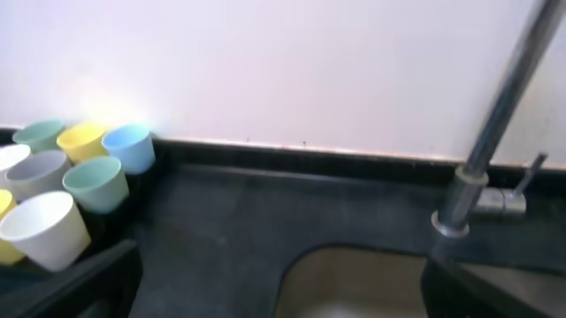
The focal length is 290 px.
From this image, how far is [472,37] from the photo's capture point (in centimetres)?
35.8

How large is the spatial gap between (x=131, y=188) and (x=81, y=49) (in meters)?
0.244

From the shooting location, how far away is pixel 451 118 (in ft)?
1.389

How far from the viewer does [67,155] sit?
0.463 m

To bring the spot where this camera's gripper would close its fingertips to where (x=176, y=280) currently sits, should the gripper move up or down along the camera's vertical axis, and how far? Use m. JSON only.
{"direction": "down", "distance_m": 0.115}

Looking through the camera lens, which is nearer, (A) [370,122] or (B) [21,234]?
(B) [21,234]

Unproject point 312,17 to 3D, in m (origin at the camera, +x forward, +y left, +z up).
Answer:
(0.379, -0.041, 0.190)

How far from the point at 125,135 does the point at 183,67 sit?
0.167 m

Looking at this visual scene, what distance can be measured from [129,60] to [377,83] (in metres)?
0.388

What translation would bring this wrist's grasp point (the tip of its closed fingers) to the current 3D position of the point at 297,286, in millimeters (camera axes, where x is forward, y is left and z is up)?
(284, -21, -131)

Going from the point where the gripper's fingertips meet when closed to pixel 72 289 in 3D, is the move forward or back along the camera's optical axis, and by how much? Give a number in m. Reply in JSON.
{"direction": "back", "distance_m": 0.030}

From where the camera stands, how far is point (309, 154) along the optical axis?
0.491m

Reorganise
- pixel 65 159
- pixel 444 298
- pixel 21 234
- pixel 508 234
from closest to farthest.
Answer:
1. pixel 444 298
2. pixel 21 234
3. pixel 508 234
4. pixel 65 159

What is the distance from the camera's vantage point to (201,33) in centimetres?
41.8

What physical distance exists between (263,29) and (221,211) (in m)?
0.276

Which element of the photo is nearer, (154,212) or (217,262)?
(217,262)

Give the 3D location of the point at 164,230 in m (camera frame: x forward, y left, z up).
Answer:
(0.429, 0.173, -0.102)

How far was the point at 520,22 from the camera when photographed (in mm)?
341

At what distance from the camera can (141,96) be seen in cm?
50.0

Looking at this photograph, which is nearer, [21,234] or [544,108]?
[21,234]

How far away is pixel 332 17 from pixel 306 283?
35.6 centimetres

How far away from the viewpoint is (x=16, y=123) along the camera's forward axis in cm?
60.5

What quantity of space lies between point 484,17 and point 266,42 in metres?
0.272

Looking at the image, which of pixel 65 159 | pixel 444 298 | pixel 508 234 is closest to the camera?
pixel 444 298

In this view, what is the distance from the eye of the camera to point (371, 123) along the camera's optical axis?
17.76 inches

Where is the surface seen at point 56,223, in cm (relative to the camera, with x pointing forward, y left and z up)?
(33.3, 26.1, -7.2)

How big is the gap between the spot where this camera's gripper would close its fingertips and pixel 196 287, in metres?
0.303
